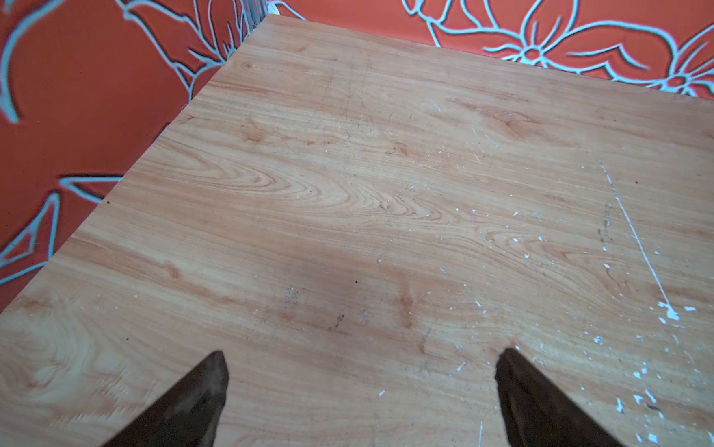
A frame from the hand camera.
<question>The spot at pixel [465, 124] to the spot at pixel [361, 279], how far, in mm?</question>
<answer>I get 249 mm.</answer>
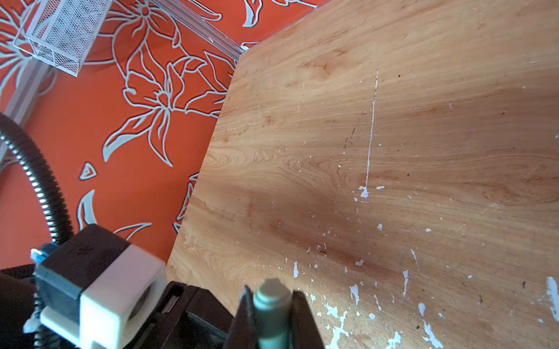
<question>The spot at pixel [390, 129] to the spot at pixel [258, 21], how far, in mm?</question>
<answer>I get 541 mm.</answer>
